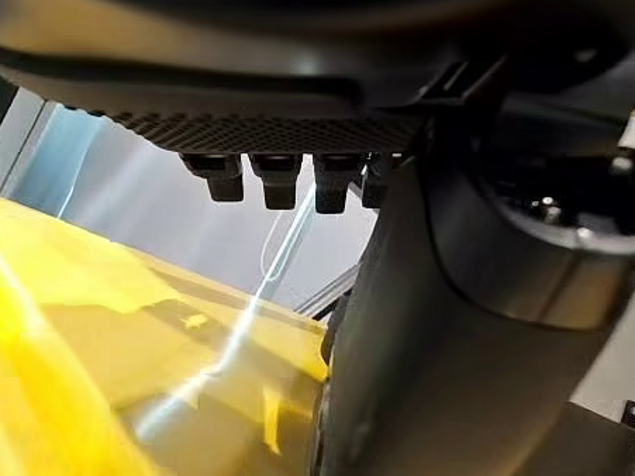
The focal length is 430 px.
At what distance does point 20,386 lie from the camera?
3.62 inches

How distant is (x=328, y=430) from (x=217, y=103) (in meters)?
0.063

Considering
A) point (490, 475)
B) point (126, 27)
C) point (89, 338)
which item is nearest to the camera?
point (126, 27)

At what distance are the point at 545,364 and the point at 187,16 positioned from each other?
64mm

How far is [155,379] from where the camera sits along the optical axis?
11.7 centimetres

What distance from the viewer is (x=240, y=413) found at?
0.120 meters

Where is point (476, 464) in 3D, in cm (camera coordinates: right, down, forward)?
(2.6, 3.7, 7.0)

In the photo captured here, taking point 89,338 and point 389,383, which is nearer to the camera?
point 389,383

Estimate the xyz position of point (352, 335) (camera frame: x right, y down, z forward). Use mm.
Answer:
(7, 18, 80)

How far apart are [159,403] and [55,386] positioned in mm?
23

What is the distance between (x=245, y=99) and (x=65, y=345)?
9.2cm

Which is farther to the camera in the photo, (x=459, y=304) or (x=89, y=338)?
(x=89, y=338)

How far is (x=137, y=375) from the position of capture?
0.114 m

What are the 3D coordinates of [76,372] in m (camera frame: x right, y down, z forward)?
(-0.058, 0.032, 0.102)

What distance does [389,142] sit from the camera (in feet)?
0.226

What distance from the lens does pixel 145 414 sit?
97 millimetres

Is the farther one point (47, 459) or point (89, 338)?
point (89, 338)

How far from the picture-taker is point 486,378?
0.200 feet

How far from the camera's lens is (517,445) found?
6.9 centimetres

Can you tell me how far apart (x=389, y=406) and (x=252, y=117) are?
0.050 m

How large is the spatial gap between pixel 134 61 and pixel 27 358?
8.5 centimetres

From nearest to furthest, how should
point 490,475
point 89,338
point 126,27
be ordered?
point 126,27, point 490,475, point 89,338

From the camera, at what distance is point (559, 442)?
0.503 feet
